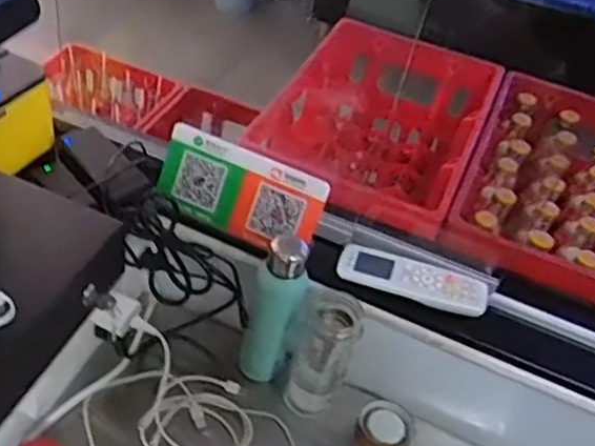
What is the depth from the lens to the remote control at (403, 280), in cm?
76.3
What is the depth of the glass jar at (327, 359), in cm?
79.9
